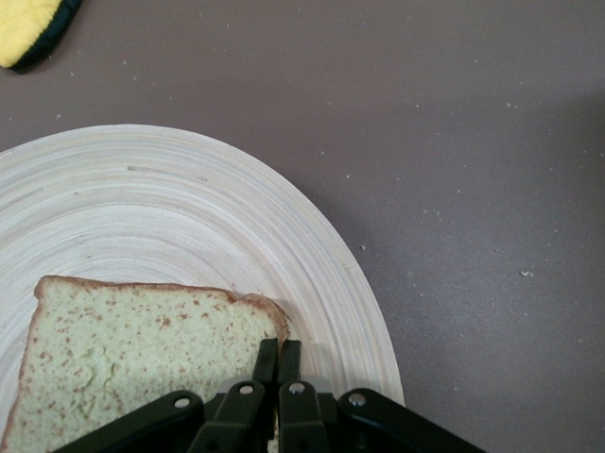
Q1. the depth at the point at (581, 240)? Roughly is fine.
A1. Approx. 19 cm.

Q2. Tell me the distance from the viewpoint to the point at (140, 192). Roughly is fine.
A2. Approx. 20 cm.

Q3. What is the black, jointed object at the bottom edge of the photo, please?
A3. A gripper

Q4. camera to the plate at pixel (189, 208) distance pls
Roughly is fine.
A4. Approx. 20 cm.

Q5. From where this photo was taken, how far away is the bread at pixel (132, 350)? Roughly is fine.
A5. Approx. 16 cm.

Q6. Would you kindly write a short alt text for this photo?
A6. Gripper at a slice of bread on a round plate

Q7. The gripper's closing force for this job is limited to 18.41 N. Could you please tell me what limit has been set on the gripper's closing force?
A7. The closing force is limited to 18.41 N.

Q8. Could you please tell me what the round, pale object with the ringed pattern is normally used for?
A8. Holding or serving food

